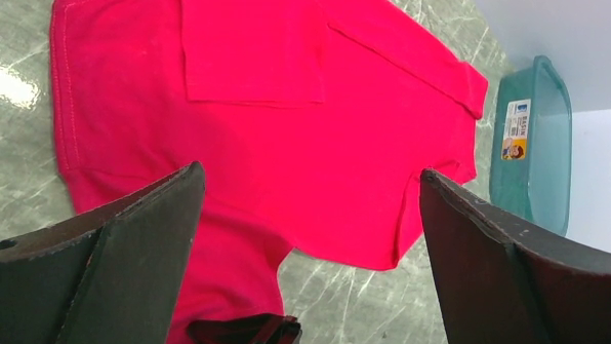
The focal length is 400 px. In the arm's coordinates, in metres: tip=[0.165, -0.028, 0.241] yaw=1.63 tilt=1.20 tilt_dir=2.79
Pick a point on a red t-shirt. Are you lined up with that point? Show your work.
Red t-shirt: pixel (217, 42)
Going straight down, the gripper lands at: (109, 178)
Offset right in the picture ≈ 0.085 m
Offset up in the picture ≈ 0.131 m
Picture right, in the arm's axes = (cos(yaw), sin(yaw)) = (cos(1.63), sin(1.63)) = (-0.059, 0.998)
Picture up, in the arm's axes = (-sin(yaw), cos(yaw)) = (-0.998, -0.059)
Move = offset right × picture right + offset up × picture up = 0.085 × (-0.059, 0.998) + 0.131 × (-0.998, -0.059) = (-0.136, 0.077) m
Target = tip + move = (0.165, -0.028) + (-0.136, 0.077) = (0.029, 0.049) m
Distance to move = √((-0.136)² + 0.077²) = 0.156 m
Lined up (within 0.02 m)? 0.156 ≥ 0.02, so no
